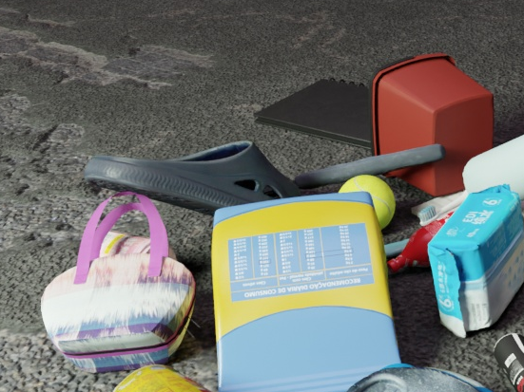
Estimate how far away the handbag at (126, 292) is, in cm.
80.5
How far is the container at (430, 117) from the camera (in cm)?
106.5
